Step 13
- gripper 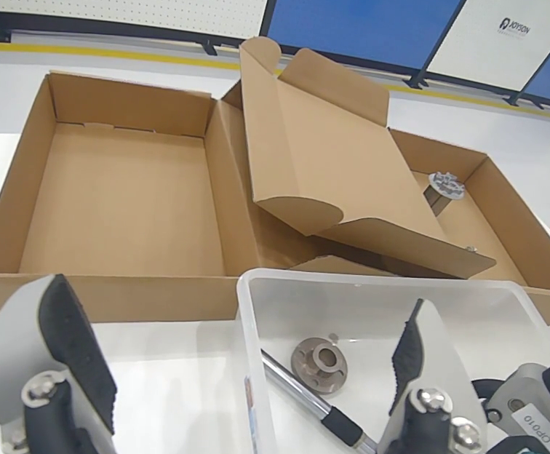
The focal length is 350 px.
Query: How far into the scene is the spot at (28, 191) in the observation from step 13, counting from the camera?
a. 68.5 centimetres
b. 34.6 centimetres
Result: b.
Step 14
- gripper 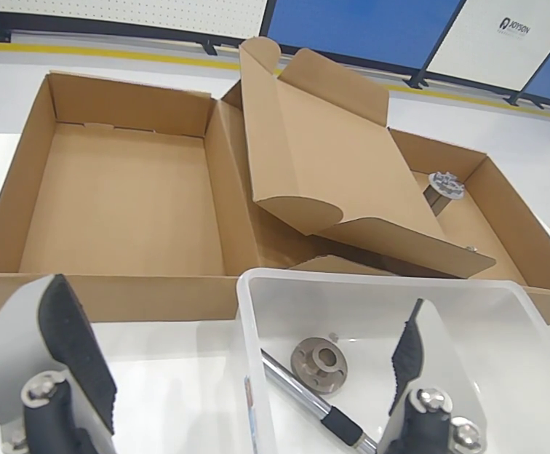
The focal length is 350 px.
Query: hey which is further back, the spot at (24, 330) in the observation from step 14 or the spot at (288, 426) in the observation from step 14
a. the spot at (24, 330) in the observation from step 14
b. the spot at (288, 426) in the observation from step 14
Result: b.
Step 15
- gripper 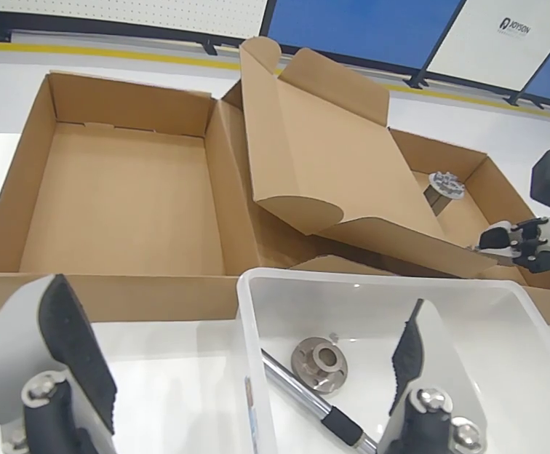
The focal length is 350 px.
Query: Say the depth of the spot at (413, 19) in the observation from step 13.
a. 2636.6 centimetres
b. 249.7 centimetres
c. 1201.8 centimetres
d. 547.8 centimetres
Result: b.
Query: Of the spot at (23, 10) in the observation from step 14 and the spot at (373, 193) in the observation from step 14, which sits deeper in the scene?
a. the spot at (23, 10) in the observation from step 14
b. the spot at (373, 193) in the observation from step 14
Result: a.
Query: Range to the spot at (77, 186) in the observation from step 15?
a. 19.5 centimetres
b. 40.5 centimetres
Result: b.
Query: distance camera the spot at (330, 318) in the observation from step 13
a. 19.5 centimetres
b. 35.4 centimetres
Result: b.
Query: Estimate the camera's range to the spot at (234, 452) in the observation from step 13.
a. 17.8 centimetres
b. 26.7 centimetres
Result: b.
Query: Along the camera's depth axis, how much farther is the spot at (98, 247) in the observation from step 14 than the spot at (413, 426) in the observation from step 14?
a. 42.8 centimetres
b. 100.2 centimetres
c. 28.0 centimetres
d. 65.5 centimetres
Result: c.
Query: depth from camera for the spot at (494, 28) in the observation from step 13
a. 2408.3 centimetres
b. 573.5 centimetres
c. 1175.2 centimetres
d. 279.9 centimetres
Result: d.
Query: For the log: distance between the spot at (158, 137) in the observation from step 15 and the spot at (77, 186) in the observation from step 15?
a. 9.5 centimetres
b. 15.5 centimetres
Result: b.
